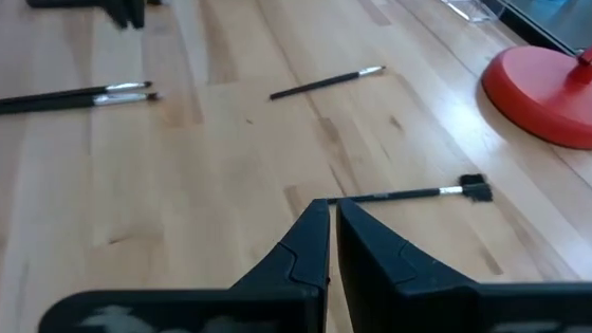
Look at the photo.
Q: Given pixel (x=121, y=283) and pixel (x=557, y=248), return the one farther from the camera.
A: Pixel (x=557, y=248)
Q: Tell me how far it is between pixel (x=477, y=201) and the silvery ferrule @ (x=451, y=190). (in inches)
A: 0.9 inches
Q: Pixel (x=510, y=174) is it farther from camera than pixel (x=248, y=38)? Answer yes or no.
A: No
Q: How far from pixel (x=450, y=302) is pixel (x=121, y=283), in inches?
A: 8.4 inches
Q: Quick one: depth of the silvery ferrule @ (x=451, y=190), in inches?
A: 11.0 inches
Q: what's the real distance pixel (x=557, y=248) to pixel (x=510, y=174)
(in inches)
A: 2.8 inches
